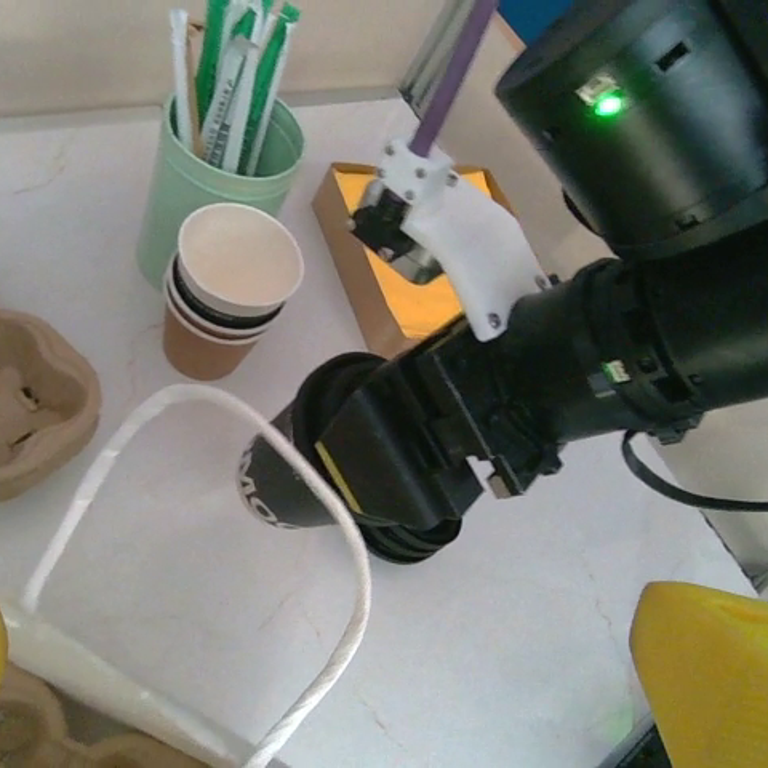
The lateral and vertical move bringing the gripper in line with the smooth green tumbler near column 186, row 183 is 8.9 centimetres to the left and 0.7 centimetres up.
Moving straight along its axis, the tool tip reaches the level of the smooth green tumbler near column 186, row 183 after 38.9 centimetres.
